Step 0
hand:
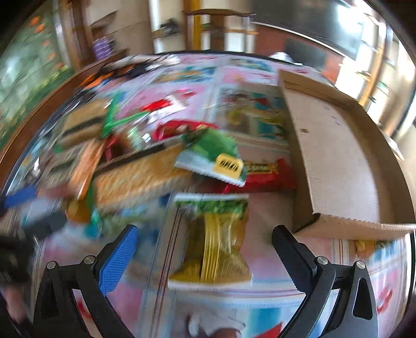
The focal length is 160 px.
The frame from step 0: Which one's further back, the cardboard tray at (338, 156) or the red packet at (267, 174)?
Seen from the camera, of the cardboard tray at (338, 156) and the red packet at (267, 174) the further one is the cardboard tray.

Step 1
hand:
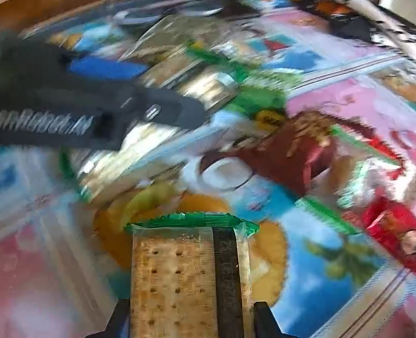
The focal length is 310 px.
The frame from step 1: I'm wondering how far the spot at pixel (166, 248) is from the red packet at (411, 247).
The distance from the red packet at (411, 247) to the spot at pixel (166, 248) is 12.1 cm.

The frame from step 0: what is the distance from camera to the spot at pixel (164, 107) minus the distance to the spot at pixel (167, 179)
Compared with the spot at pixel (167, 179), the spot at pixel (164, 107) is farther from the lens by 6.5 cm.

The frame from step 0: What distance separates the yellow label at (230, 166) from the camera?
In camera coordinates, the yellow label at (230, 166) has a depth of 11.1 cm.

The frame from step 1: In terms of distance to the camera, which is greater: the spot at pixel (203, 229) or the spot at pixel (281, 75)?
For the spot at pixel (203, 229) versus the spot at pixel (281, 75), the deeper object is the spot at pixel (281, 75).

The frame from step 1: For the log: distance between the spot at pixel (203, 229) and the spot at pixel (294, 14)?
As the crow flies, the spot at pixel (203, 229) to the spot at pixel (294, 14) is 37.3 cm.

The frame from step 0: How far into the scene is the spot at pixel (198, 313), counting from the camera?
Relative to the camera, the spot at pixel (198, 313) sits at a depth of 8.0 cm.

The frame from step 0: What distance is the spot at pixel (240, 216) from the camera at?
The spot at pixel (240, 216) has a depth from the camera of 10.4 cm.

